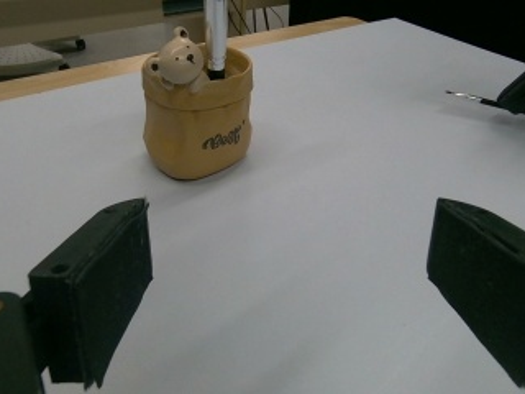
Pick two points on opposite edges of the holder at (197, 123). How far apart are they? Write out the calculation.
Real span ≈ 9.5 cm
Edges: (196, 45), (196, 178)
Apparent span = 178 − 45 = 133 px
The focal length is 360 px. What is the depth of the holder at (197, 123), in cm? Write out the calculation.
Distance from the camera = focal length × real span ÷ apparent span = 360 × 9.5 ÷ 133 = 25.7 cm
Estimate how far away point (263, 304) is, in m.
0.20
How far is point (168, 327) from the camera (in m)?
0.19
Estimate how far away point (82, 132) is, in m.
0.32
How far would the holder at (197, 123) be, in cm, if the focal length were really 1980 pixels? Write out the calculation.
Distance from the camera = focal length × real span ÷ apparent span = 1980 × 9.5 ÷ 133 = 141.4 cm
